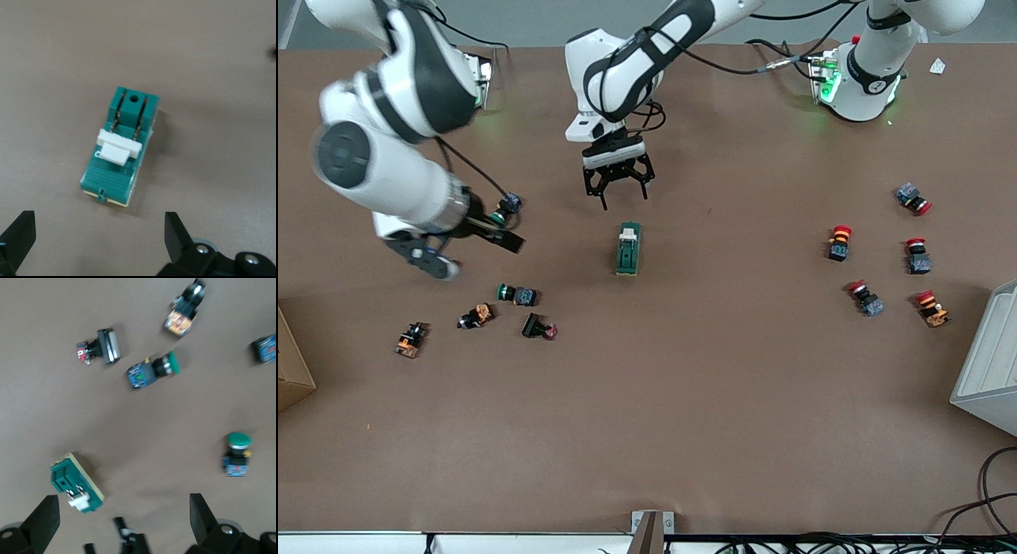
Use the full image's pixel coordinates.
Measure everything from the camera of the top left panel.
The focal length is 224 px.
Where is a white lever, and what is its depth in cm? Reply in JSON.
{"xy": [114, 148], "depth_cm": 19.0}
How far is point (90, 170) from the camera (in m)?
0.20
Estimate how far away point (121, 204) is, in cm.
20.4
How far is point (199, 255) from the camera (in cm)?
10.2
